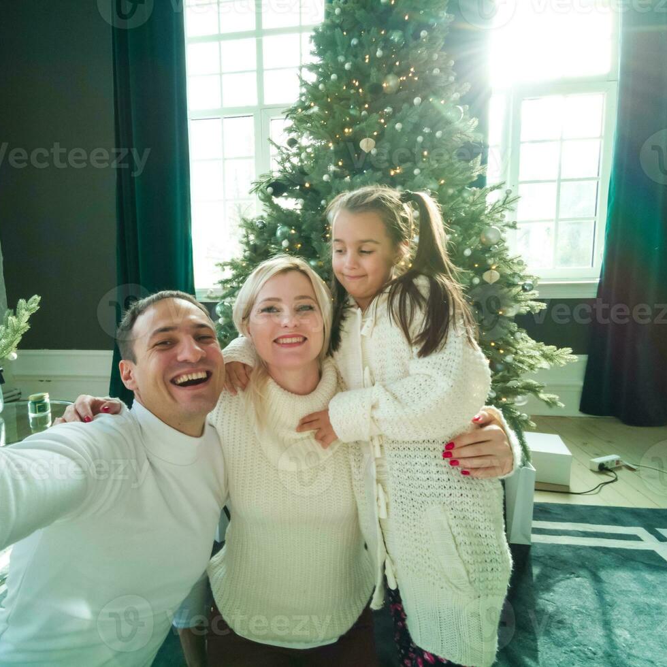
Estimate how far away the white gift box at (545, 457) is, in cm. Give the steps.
Endpoints: (546, 433), (546, 490)
Real size ≈ 30.0 cm
Apparent size = 490 - 433 = 57 px
Focal length ≈ 450 px
Depth = focal length × real size / apparent size = 450 × 30.0 / 57 = 236.8 cm
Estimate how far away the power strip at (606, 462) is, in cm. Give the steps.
Endpoints: (589, 466), (622, 461)
Real size ≈ 18.8 cm
Apparent size = √((622 - 589)² + (466 - 461)²) = 33 px
Depth = focal length × real size / apparent size = 450 × 18.8 / 33 = 256.4 cm
